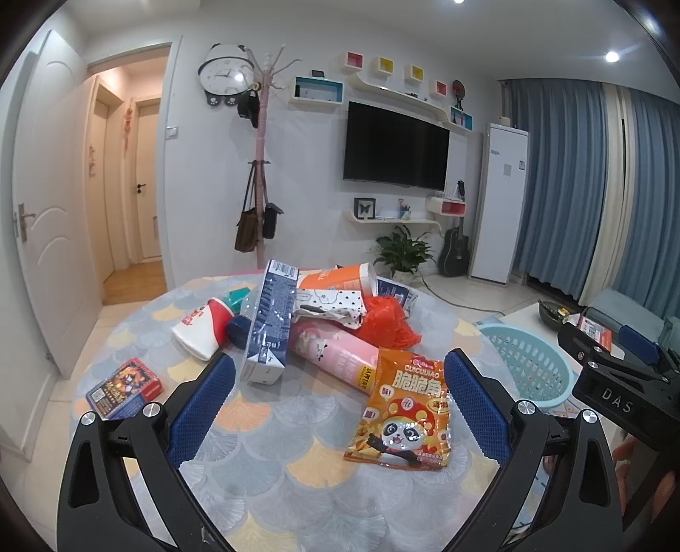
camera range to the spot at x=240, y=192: 63.8 inches
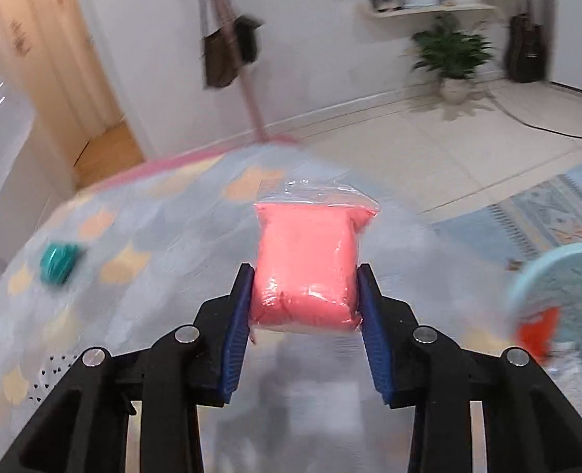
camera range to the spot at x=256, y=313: 4.3 inches
